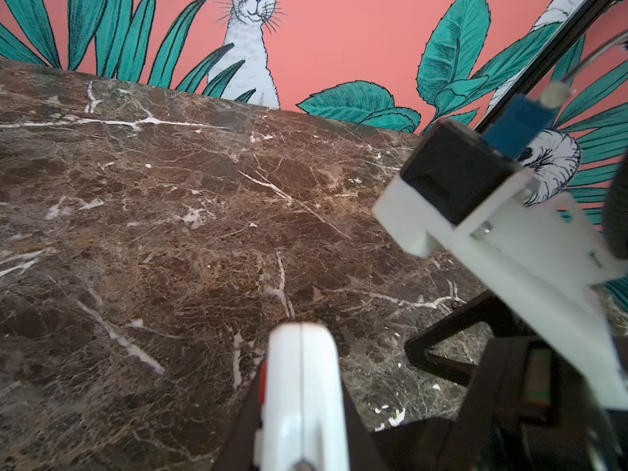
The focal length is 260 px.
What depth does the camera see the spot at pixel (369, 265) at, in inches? Approx. 13.1 inches
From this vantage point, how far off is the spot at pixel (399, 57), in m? Approx. 0.533 meters
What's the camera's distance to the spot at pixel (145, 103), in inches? Approx. 13.7 inches
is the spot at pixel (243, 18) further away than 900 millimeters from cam No
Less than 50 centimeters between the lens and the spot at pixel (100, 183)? Yes
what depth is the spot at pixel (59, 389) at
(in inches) Approx. 6.4 inches
